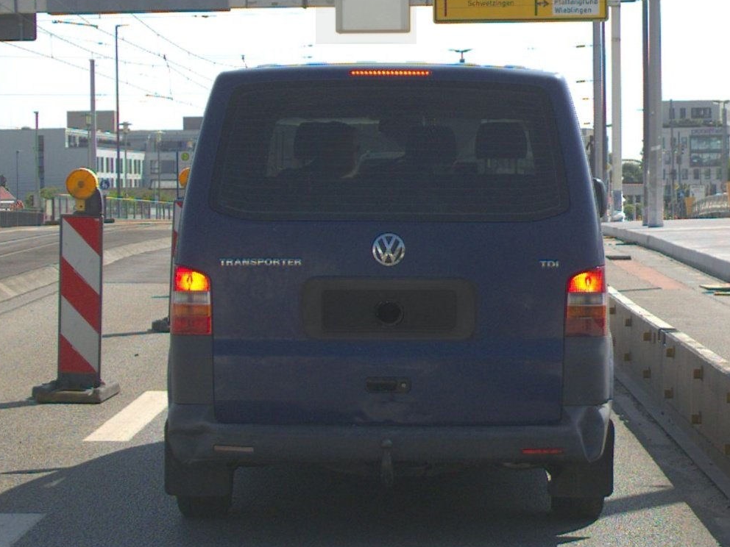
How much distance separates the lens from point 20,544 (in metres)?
10.4

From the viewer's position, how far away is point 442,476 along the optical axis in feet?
33.0

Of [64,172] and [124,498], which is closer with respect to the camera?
[124,498]

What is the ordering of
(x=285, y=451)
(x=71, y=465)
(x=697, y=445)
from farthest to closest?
1. (x=697, y=445)
2. (x=71, y=465)
3. (x=285, y=451)

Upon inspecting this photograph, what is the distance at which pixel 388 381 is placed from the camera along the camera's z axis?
999cm

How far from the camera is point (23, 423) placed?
1520 cm

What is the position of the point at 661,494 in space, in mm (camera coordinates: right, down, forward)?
(1399, 1040, 11910)

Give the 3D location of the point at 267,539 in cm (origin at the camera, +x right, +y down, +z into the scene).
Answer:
(-41, 110, 1054)

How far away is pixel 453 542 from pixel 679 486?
2165mm

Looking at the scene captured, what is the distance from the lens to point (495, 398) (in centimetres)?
998

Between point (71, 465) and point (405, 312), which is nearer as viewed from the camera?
point (405, 312)

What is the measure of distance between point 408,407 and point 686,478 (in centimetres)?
305

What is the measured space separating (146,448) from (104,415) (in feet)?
6.17

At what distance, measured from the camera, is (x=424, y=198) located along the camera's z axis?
32.8 feet

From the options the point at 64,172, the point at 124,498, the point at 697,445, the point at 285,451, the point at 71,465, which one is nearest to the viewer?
the point at 285,451

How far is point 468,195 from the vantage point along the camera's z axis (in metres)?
9.98

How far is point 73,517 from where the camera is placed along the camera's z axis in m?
11.2

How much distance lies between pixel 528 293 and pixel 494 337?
22 cm

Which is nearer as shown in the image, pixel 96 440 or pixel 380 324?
pixel 380 324

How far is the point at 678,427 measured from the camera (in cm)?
1483

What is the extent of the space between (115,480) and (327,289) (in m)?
2.76

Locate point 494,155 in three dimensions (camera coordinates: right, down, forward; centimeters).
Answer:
(51, -46, 999)

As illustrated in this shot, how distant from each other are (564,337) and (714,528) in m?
1.37
